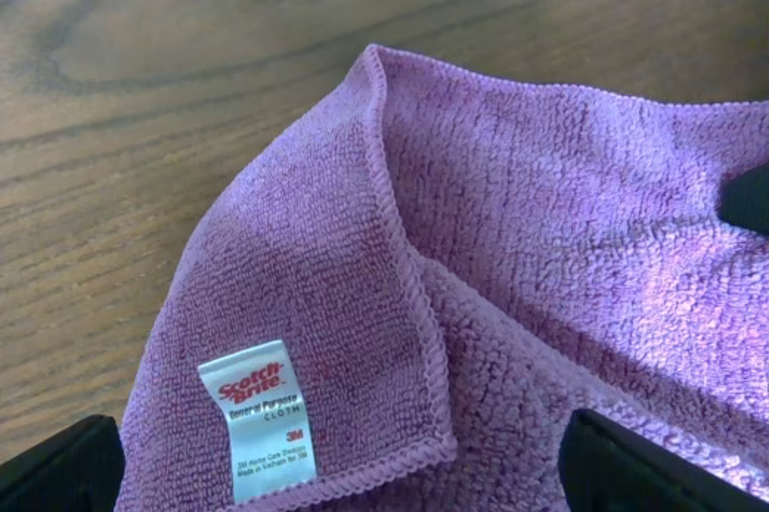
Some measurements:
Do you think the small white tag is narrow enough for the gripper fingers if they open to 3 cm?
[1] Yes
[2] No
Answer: 1
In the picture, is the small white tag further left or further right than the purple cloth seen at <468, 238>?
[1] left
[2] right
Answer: 1
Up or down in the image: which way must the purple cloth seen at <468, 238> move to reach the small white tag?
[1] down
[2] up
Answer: 1
